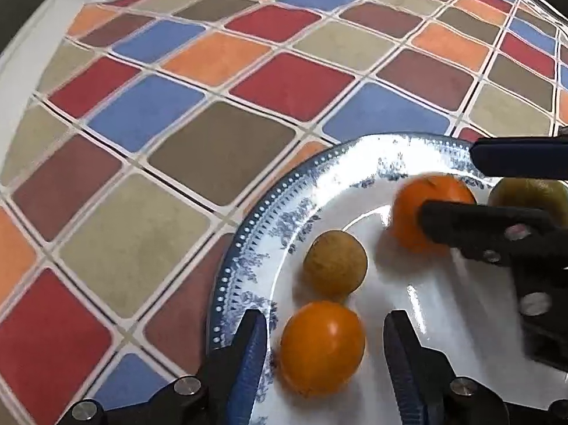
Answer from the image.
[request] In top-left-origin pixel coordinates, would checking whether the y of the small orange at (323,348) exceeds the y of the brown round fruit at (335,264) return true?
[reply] yes
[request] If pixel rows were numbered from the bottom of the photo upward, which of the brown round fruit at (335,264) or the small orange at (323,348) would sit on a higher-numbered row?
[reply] the brown round fruit
